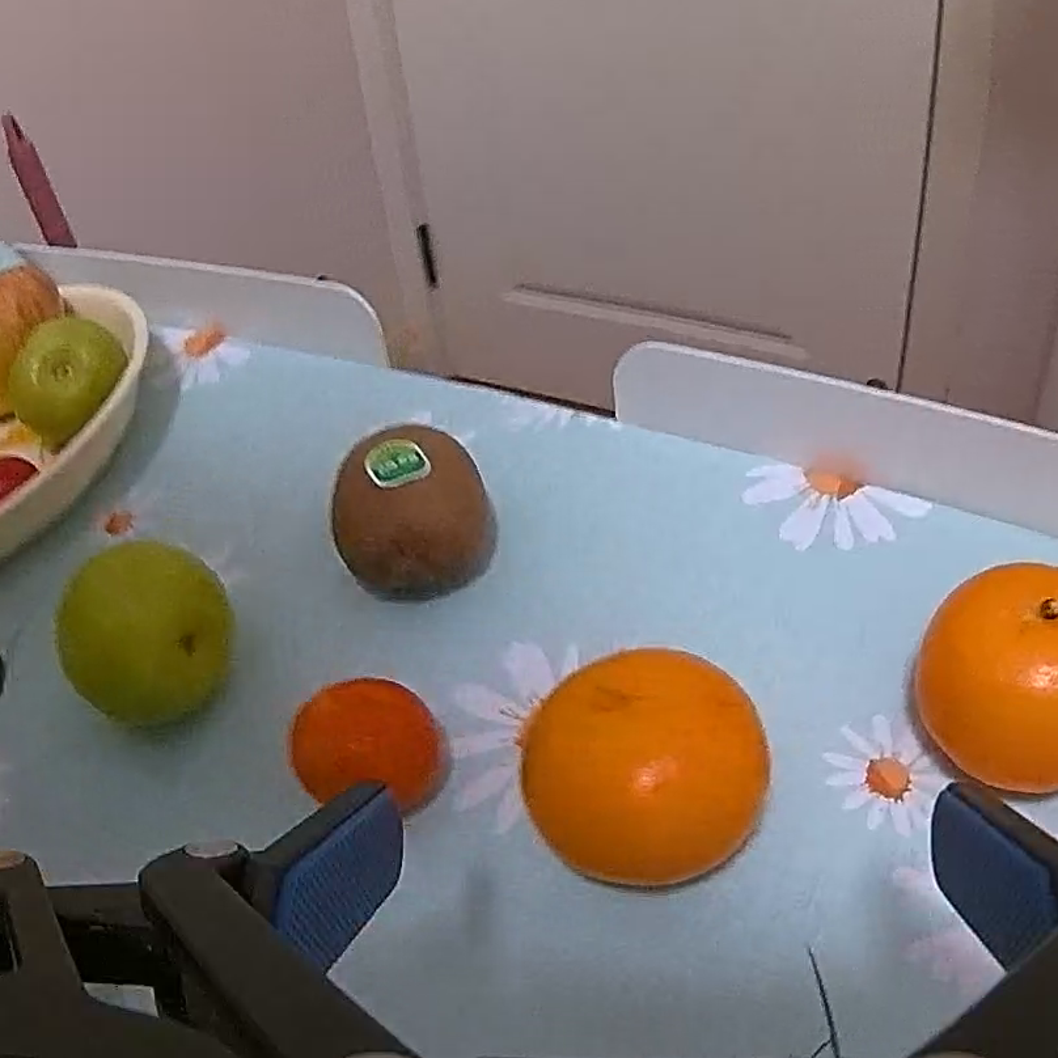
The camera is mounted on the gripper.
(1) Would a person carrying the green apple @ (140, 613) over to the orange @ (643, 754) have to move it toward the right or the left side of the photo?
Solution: right
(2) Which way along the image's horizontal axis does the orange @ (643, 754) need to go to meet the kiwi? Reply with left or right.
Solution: left
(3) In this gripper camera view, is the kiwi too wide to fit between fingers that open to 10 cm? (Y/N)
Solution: N
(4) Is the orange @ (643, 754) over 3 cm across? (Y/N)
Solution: Y
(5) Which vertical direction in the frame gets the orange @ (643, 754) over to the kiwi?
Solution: up
